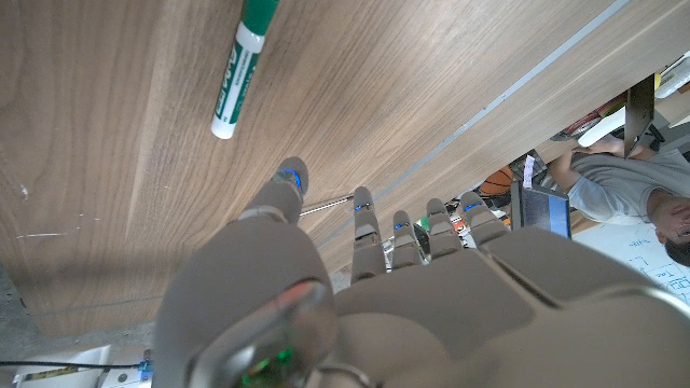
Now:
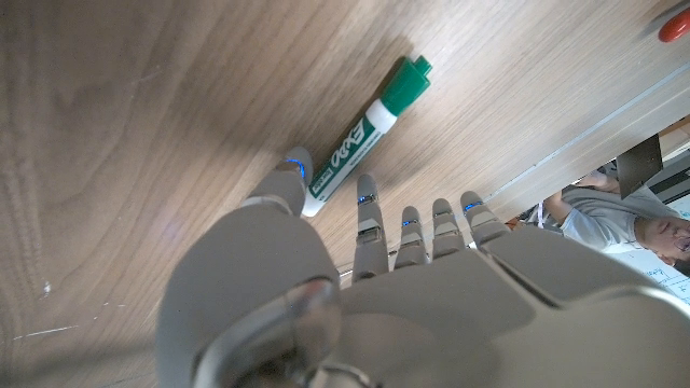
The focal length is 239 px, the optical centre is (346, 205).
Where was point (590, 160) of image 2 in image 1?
[561, 108]
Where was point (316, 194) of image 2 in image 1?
[219, 115]
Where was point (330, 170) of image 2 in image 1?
[223, 92]
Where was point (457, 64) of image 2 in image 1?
out of view
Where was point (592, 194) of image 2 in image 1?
[608, 161]
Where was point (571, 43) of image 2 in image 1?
out of view
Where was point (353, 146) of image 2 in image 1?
[232, 66]
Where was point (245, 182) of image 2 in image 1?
[155, 103]
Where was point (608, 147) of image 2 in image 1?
[579, 93]
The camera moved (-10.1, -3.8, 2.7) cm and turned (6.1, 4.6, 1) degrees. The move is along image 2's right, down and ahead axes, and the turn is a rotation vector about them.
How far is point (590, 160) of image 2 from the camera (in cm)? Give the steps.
In image 1: (561, 108)
Lens distortion: small, but non-square pixels can throw off triangulation
Depth by eye ≈ 42.0 cm
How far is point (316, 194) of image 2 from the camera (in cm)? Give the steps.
In image 1: (219, 115)
Lens distortion: small
With the camera's turn undone = (219, 115) rotated by (-6.1, -4.6, -1) degrees = (197, 142)
Disparity in x = 197 - 316 = -119 px
Pixels from centre = 197 - 346 = -149 px
Depth = (focal length · move right - pixels from centre · move ahead) / disparity = (239 · (-10.1) - (-149) · 2.7) / (-119) = (-2413.9 - (-402.3)) / (-119) = -2011.6 / (-119) = 16.9 cm
